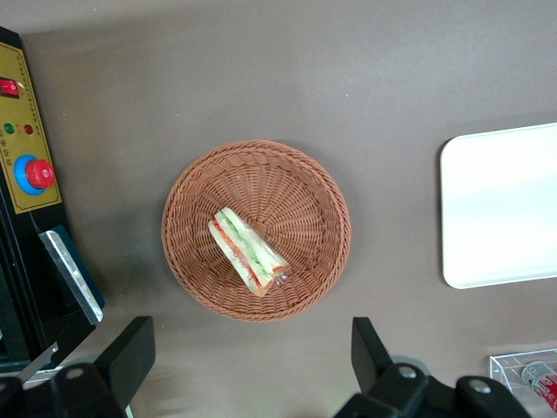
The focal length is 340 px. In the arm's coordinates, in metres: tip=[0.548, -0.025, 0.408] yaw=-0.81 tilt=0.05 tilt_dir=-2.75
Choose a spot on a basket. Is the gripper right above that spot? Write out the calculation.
Basket: pixel (277, 187)
Going straight down, the gripper lands at: (276, 194)
Error right in the image ≈ 0.002 m
Error up in the image ≈ 0.012 m
Image right, in the arm's axes = (cos(yaw), sin(yaw)) = (cos(-0.81), sin(-0.81)) = (0.689, -0.724)
Image up, in the arm's axes = (-sin(yaw), cos(yaw)) = (0.724, 0.689)
Move = error right × image right + error up × image up = 0.002 × (0.689, -0.724) + 0.012 × (0.724, 0.689) = (0.010, 0.007) m
Goal = tip + move = (0.548, -0.025) + (0.010, 0.007) = (0.558, -0.018) m
Length of the move = √(0.010² + 0.007²) = 0.012 m
Lined up (within 0.02 m)? 0.012 < 0.02, so yes
